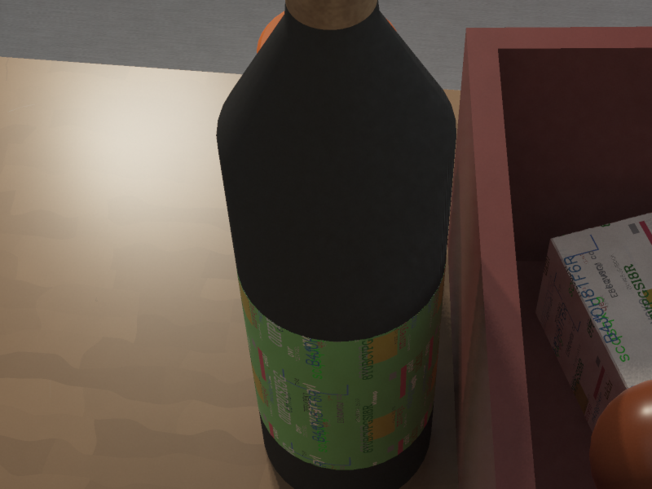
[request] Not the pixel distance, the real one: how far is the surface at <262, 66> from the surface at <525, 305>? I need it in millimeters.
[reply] 303 millimeters
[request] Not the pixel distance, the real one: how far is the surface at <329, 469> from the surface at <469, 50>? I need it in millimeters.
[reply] 207 millimeters
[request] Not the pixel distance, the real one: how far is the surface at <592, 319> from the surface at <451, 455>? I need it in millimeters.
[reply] 104 millimeters
